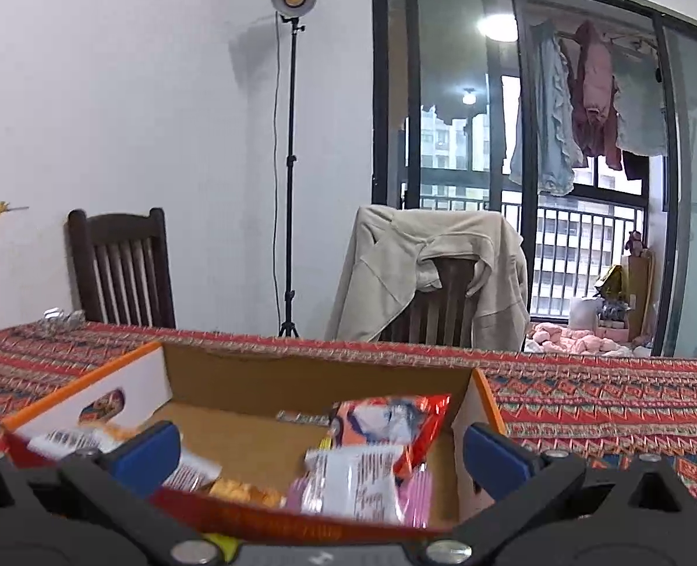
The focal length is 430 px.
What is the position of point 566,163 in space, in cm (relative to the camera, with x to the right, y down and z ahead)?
(130.5, -73.5, 229.4)

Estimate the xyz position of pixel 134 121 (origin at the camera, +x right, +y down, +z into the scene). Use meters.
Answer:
(-0.596, -0.473, 1.066)

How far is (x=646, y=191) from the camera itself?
10.793ft

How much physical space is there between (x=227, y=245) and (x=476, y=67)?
148.8 centimetres

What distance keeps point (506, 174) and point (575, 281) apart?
203.1 cm

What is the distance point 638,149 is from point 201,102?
2.744 m

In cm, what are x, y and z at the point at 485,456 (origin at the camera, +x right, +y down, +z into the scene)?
(3.9, 4.8, 11.1)

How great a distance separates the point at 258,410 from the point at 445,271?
0.869m

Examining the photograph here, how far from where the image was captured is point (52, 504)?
0.065 metres

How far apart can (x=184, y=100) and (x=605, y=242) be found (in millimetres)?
3651

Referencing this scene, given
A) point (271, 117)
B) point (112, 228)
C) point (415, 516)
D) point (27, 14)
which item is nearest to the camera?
point (415, 516)

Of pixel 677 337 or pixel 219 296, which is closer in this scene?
pixel 219 296

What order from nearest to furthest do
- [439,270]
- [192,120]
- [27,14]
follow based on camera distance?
[27,14], [439,270], [192,120]

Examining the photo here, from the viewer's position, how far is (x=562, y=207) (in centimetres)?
346.3

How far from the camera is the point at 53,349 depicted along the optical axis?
1.883 feet

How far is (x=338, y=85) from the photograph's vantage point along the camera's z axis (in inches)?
72.92

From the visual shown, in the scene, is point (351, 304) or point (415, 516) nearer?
point (415, 516)

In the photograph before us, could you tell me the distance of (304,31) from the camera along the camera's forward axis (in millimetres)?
1786

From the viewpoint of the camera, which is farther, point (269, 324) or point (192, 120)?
point (269, 324)

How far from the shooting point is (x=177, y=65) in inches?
49.48

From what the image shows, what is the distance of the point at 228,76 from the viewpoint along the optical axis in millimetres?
1672

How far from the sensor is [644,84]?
7.564ft

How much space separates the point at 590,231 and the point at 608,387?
140.58 inches
